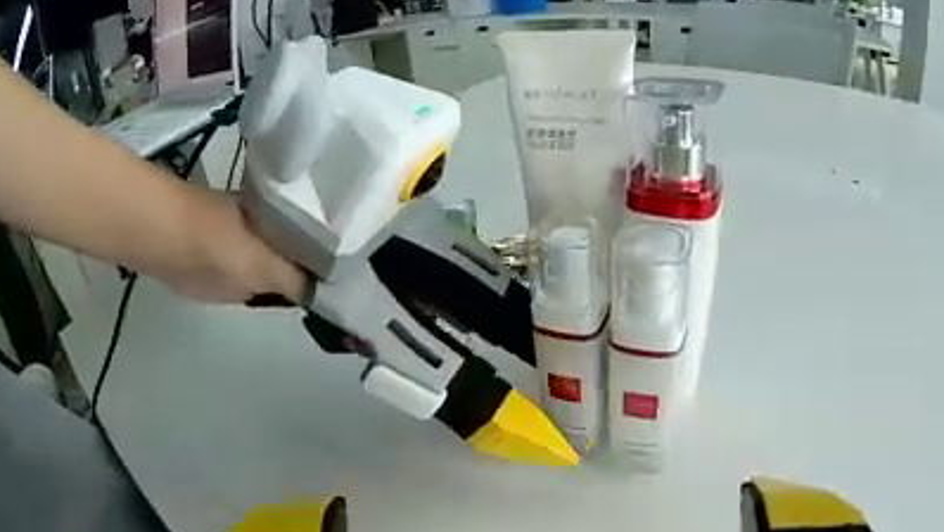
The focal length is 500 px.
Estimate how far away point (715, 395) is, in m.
0.26
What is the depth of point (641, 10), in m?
2.46
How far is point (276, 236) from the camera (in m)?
0.17
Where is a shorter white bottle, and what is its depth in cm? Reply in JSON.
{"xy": [651, 257], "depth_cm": 16.8}
